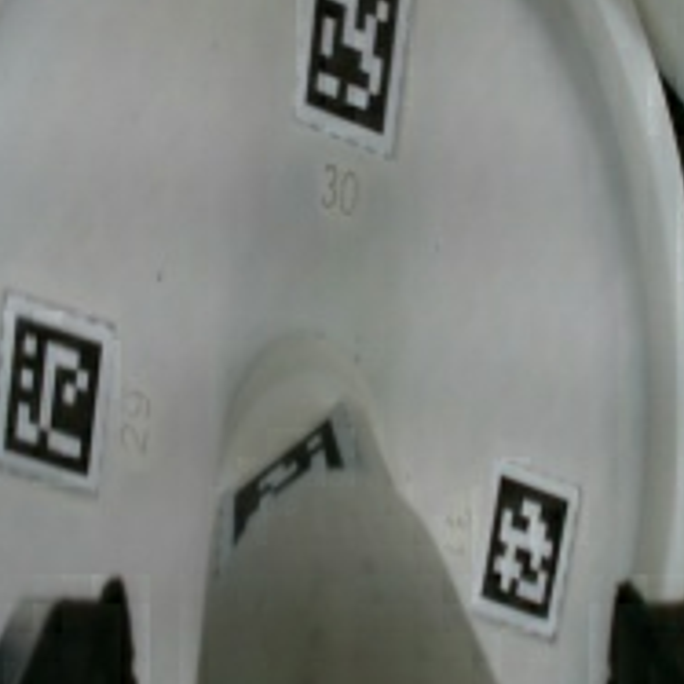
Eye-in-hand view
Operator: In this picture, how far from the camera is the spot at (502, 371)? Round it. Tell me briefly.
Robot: The depth is 15 cm.
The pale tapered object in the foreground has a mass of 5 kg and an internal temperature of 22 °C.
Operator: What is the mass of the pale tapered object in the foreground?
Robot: The mass of the pale tapered object is 5 kg.
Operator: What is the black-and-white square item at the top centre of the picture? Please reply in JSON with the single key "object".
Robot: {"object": "fiducial marker"}
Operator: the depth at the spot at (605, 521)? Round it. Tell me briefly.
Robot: About 16 cm from the camera.
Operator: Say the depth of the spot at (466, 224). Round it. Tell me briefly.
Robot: I'd say 15 cm.
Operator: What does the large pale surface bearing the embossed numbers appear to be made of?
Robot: Smooth, light-coloured plastic
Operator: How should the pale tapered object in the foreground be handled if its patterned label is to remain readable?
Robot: It should be gripped on its plain surface, away from the label, so that the label is not scratched or covered.
